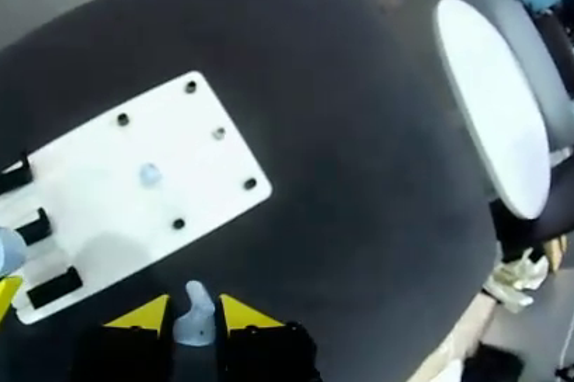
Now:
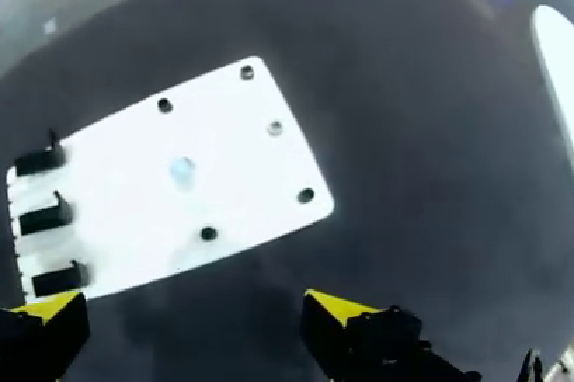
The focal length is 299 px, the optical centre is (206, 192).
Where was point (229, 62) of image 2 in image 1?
[173, 77]
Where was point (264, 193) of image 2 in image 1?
[218, 185]
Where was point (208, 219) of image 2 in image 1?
[177, 212]
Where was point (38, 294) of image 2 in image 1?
[36, 305]
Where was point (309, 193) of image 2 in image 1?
[252, 181]
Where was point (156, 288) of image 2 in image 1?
[142, 277]
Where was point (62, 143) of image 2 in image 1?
[29, 161]
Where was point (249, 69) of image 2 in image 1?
[192, 84]
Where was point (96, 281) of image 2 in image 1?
[86, 282]
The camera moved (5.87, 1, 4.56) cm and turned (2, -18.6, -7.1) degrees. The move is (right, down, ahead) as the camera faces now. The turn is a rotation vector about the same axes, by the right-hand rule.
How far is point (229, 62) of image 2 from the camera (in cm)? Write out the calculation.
In image 1: (173, 77)
Lens distortion: too large to triangulate
Depth: about 26.8 cm
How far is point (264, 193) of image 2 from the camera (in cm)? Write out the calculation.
In image 1: (218, 185)
Lens distortion: small
Corrected for the turn = (218, 185) rotated by (-2, 18.6, 7.1) degrees = (320, 203)
Shift in x = 320 - 264 = 56 px
Pixels from centre = 320 - 206 = 114 px
Depth = (focal length * move right - pixels from centre * move ahead) / shift = (299 * 5.87 - 114 * 4.56) / 56 = (1755.13 - 519.84) / 56 = 1235.29 / 56 = 22.1 cm
